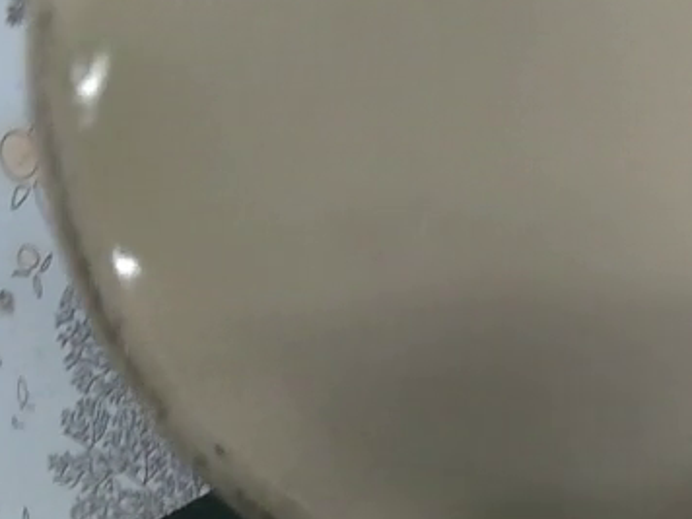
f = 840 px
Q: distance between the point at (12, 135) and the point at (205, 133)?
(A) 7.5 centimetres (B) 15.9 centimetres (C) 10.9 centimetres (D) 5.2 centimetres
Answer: B
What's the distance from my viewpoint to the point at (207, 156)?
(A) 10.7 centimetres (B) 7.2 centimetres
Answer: B
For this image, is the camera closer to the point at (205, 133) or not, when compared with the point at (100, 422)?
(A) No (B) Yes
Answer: B
